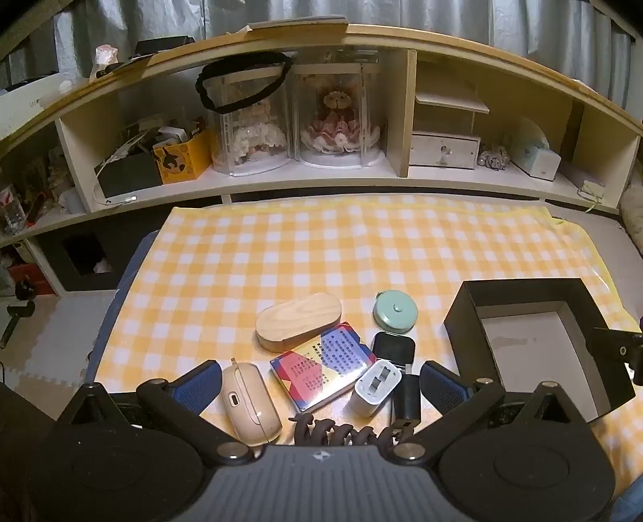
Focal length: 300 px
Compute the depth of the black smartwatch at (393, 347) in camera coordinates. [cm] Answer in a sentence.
The z-distance from the camera to the black smartwatch at (393, 347) is 29.6 cm.
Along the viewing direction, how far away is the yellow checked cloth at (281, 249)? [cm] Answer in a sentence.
From where the picture was taken, the yellow checked cloth at (281, 249) is about 39.4 cm away.
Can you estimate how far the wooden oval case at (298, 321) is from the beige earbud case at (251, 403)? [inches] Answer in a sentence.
Measured point to point, the beige earbud case at (251, 403) and the wooden oval case at (298, 321) are 4.0 in apart.
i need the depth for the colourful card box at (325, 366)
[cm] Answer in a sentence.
The estimated depth of the colourful card box at (325, 366) from the camera is 27.3 cm.
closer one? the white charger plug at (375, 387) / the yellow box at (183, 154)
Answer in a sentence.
Measured from the camera, the closer of the white charger plug at (375, 387) and the yellow box at (183, 154) is the white charger plug.
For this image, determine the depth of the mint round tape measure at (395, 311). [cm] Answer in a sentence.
Relative to the camera, the mint round tape measure at (395, 311) sits at a depth of 31.9 cm.
